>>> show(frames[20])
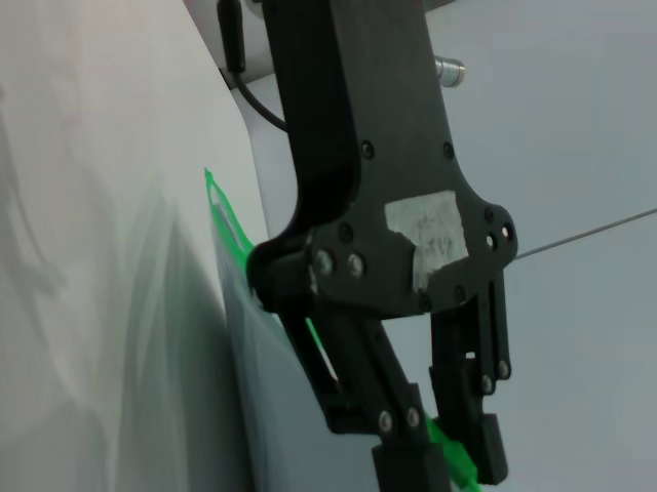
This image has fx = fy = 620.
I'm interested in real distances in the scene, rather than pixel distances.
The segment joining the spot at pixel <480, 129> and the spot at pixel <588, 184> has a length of 4 inches.
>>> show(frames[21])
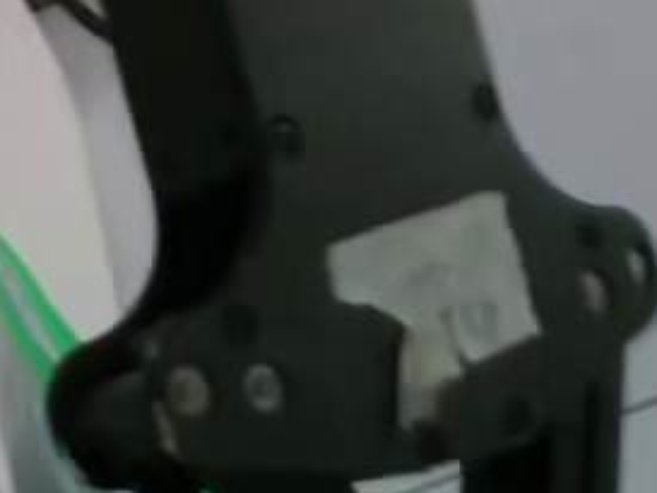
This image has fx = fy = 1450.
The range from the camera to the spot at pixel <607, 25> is 23 inches.
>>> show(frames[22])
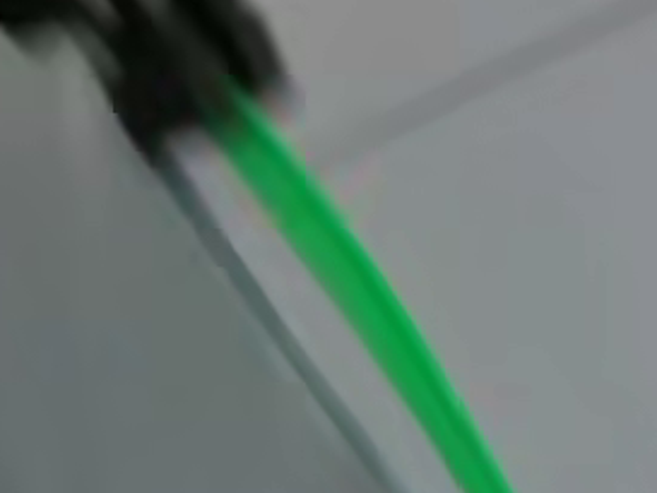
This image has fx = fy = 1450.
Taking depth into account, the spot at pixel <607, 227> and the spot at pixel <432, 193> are 2 inches apart.
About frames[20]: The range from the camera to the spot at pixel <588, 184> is 20 inches.
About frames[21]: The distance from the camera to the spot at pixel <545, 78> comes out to 23 inches.
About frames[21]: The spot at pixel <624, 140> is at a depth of 22 inches.
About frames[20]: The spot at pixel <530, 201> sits 21 inches from the camera.
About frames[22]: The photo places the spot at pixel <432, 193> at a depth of 19 inches.
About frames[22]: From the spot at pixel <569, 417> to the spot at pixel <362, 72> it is 6 inches.
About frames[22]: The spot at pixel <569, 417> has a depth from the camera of 18 inches.
